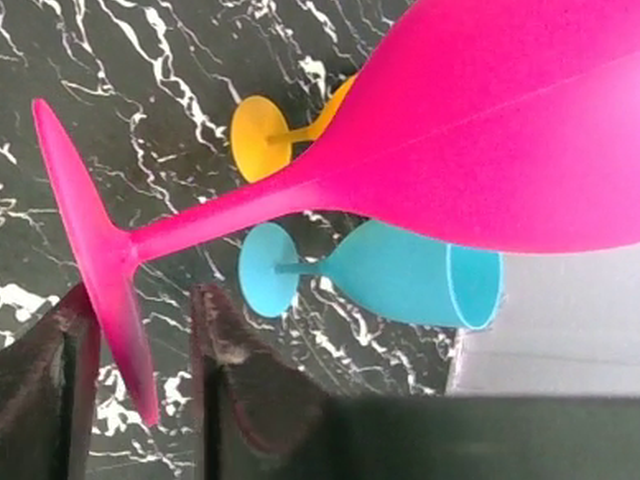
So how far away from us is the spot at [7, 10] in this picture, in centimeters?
38.2
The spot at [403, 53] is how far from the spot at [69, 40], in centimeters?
32.5
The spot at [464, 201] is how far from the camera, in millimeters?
154
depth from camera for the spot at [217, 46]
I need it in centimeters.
53.6
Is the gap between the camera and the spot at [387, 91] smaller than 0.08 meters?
nope
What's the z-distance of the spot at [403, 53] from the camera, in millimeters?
156
